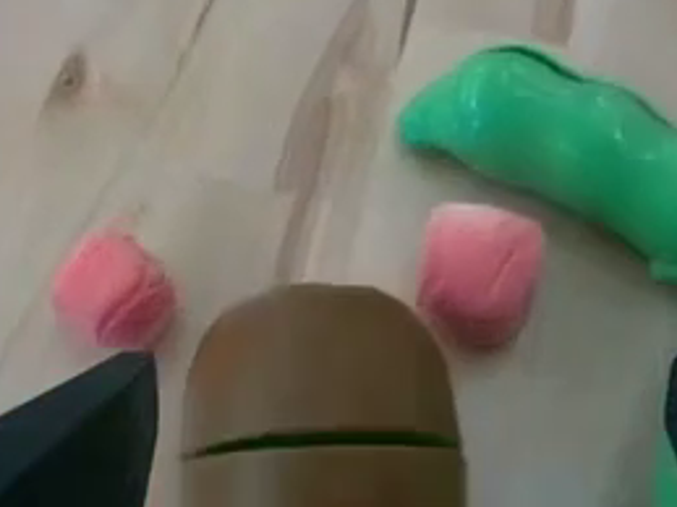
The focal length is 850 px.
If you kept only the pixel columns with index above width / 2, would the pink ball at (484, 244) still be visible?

Yes.

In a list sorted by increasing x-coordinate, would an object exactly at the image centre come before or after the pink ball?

Before.

